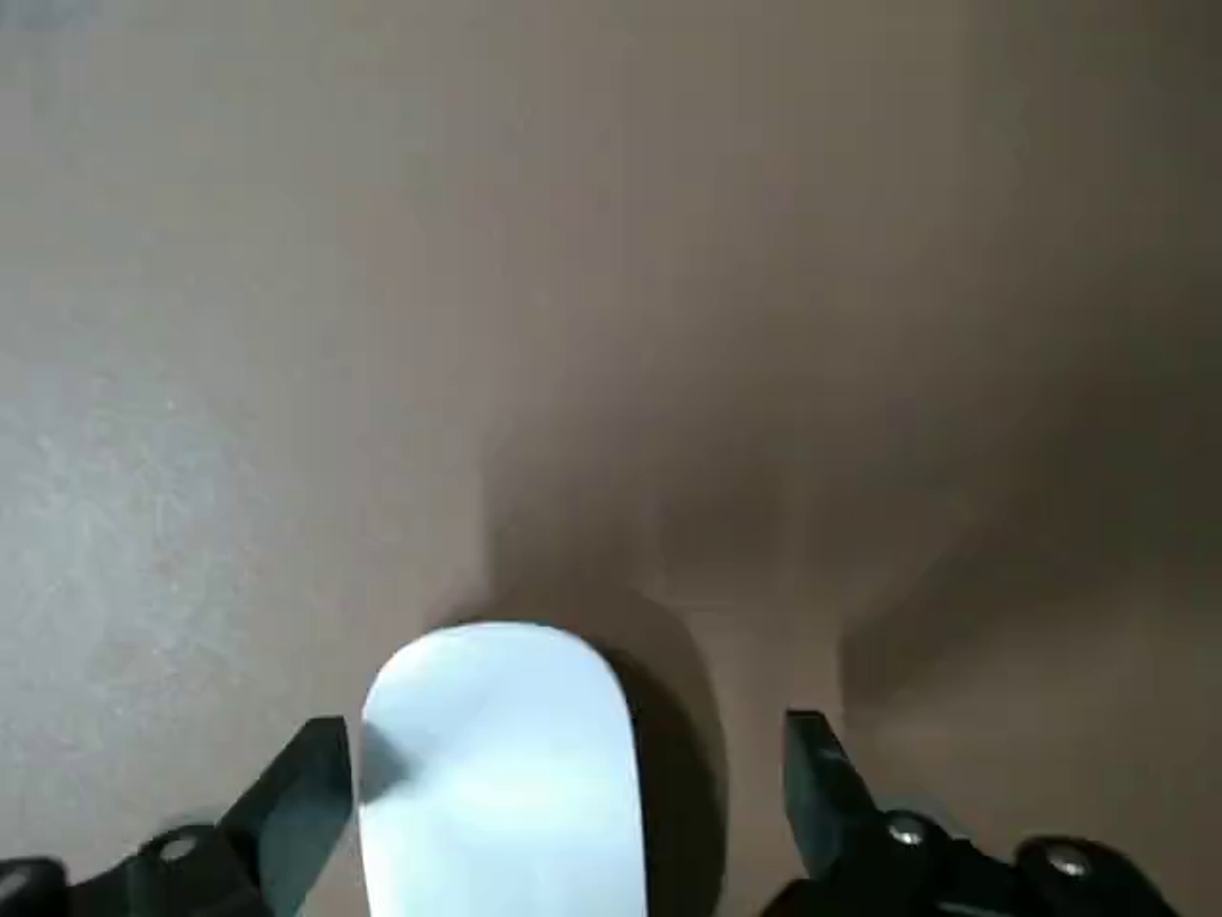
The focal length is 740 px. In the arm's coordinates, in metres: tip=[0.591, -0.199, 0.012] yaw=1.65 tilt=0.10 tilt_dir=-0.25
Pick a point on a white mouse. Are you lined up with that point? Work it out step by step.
White mouse: pixel (499, 765)
Where the gripper would land: (572, 720)
Error right in the picture ≈ -0.014 m
Error up in the picture ≈ -0.004 m
Picture right, in the arm's axes = (cos(yaw), sin(yaw)) = (cos(1.65), sin(1.65)) = (-0.079, 0.997)
Picture up, in the arm's axes = (-sin(yaw), cos(yaw)) = (-0.997, -0.079)
Move = error right × picture right + error up × picture up = -0.014 × (-0.079, 0.997) + (-0.004) × (-0.997, -0.079) = (0.005, -0.014) m
New position = tip + move = (0.591, -0.199) + (0.005, -0.014) = (0.596, -0.213) m
Distance to move = √(0.005² + (-0.014)²) = 0.015 m
Lined up (within 0.02 m)? 0.015 < 0.02, so yes
